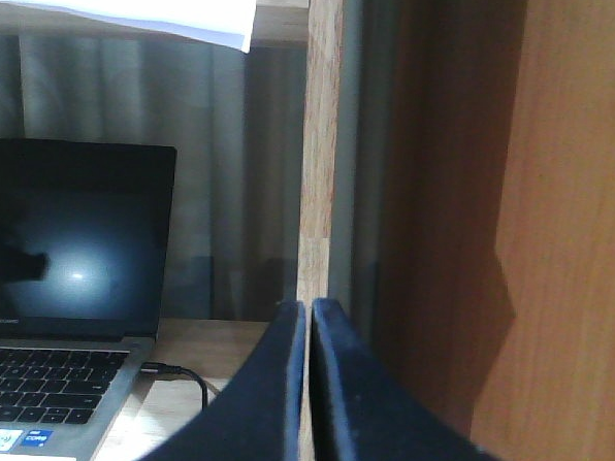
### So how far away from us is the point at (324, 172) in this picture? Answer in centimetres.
28.8 cm

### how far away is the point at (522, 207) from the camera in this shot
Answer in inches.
13.7 in

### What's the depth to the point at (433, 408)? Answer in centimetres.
44.7 cm

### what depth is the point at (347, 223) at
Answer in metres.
0.714 m

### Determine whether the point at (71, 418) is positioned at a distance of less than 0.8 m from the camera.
yes

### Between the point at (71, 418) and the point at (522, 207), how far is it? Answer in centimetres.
37.8 cm

